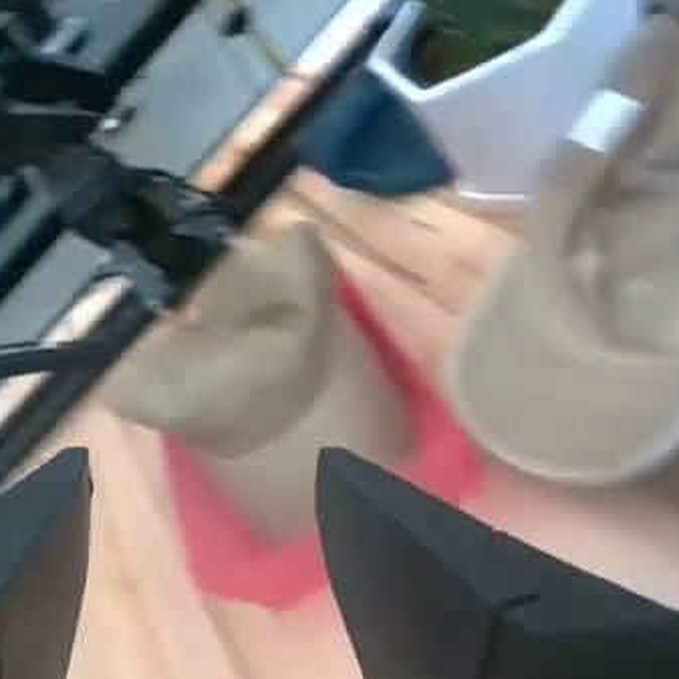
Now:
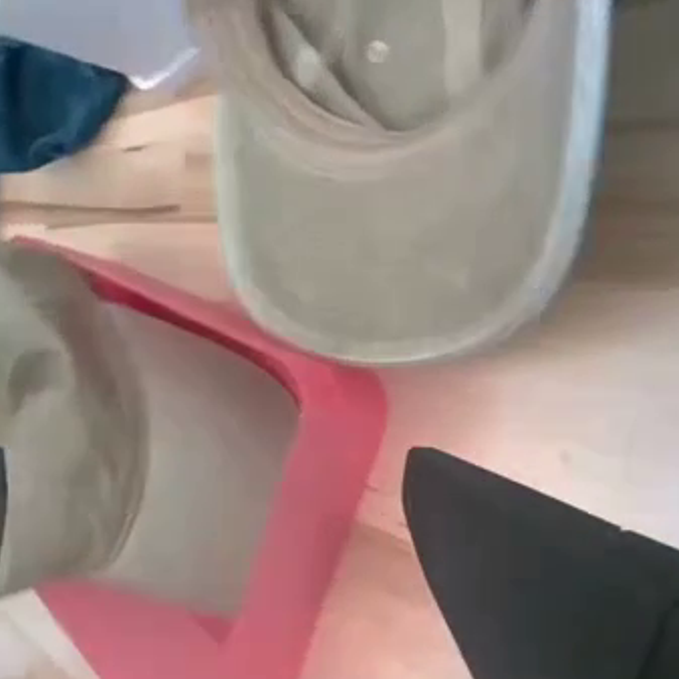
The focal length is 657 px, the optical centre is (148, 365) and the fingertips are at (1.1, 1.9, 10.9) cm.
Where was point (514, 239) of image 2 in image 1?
[626, 437]
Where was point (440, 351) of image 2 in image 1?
[542, 472]
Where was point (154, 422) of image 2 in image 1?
[325, 392]
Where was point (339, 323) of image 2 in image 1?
[491, 419]
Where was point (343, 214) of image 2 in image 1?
[541, 364]
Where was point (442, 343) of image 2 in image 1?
[546, 468]
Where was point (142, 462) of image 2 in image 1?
[302, 411]
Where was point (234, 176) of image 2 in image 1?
[491, 299]
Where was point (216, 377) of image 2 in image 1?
[383, 398]
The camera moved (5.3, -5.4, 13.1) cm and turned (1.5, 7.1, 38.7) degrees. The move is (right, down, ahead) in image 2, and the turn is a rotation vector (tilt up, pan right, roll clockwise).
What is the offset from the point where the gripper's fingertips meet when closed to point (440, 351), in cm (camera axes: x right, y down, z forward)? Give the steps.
Same point in image 1: (542, 472)
Lens distortion: small
Without the rotation = (542, 472) rotated by (-1.5, -7.1, -38.7) degrees = (431, 253)
Disparity in y = 253 - 351 = -98 px
Pixels from centre = 253 - 365 = -112 px
Depth = (focal length * move down - pixels from centre * move ahead) / disparity = (657 * (-5.4) - (-112) * 13.1) / (-98) = (-3547.8 - (-1467.2)) / (-98) = -2080.6 / (-98) = 21.2 cm
Right of the camera = (x - centre x) * depth / focal length = (440 - 148) * 21.2 / 657 = 9.4 cm
Down from the camera = (y - centre y) * depth / focal length = (351 - 365) * 21.2 / 657 = -0.5 cm
From the fingertips = (right, down, depth) - fingertips = (9.4, -0.5, 21.2) - (1.1, 1.9, 10.9) = (8.3, -2.4, 10.3) cm
Between the fingers? no
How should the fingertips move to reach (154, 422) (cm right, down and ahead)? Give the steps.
Same point in image 1: (325, 392)
Lens distortion: small
Without the rotation = (325, 392) rotated by (-1.5, -7.1, -38.7) degrees = (230, 319)
Disparity in y = 319 - 422 = -103 px
Pixels from centre = 319 - 365 = -46 px
Depth = (focal length * move down - pixels from centre * move ahead) / disparity = (657 * (-5.4) - (-46) * 13.1) / (-103) = (-3547.8 - (-602.6)) / (-103) = -2945.2 / (-103) = 28.6 cm
Right of the camera = (x - centre x) * depth / focal length = (154 - 148) * 28.6 / 657 = 0.3 cm
Down from the camera = (y - centre y) * depth / focal length = (422 - 365) * 28.6 / 657 = 2.5 cm
From the fingertips = (right, down, depth) - fingertips = (0.3, 2.5, 28.6) - (1.1, 1.9, 10.9) = (-0.8, 0.6, 17.7) cm
Between the fingers? no
